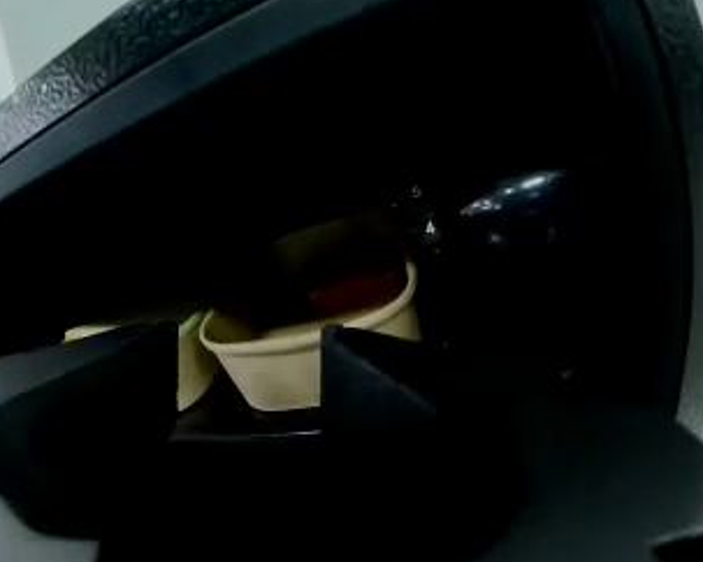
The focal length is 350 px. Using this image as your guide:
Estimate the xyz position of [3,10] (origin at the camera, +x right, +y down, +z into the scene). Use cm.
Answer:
(-101.5, -73.6, 48.7)

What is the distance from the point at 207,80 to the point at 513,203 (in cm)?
10.5

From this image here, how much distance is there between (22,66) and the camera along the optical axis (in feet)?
1.907

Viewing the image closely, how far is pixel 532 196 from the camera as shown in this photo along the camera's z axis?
0.116m

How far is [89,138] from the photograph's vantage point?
7.7 cm

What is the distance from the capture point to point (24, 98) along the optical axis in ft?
0.225

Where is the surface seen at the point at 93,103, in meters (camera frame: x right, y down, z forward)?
(-0.070, -0.046, 0.070)

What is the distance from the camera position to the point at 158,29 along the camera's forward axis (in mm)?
61

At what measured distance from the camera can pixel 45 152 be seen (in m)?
0.079

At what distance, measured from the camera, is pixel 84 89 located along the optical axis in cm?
6.8

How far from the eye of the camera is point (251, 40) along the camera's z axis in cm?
6.4

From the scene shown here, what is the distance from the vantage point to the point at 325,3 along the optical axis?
6.0 cm

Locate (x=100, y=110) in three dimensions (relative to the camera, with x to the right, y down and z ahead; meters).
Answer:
(-0.068, -0.044, 0.072)
